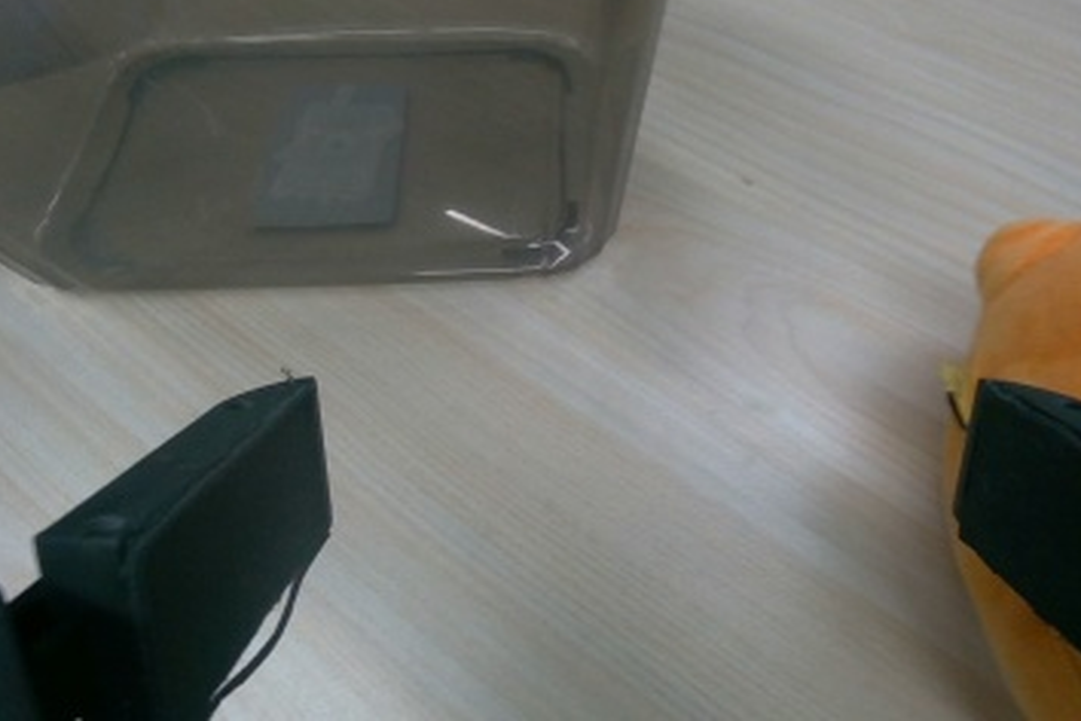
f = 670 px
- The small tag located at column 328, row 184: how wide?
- Roughly 4.8 cm.
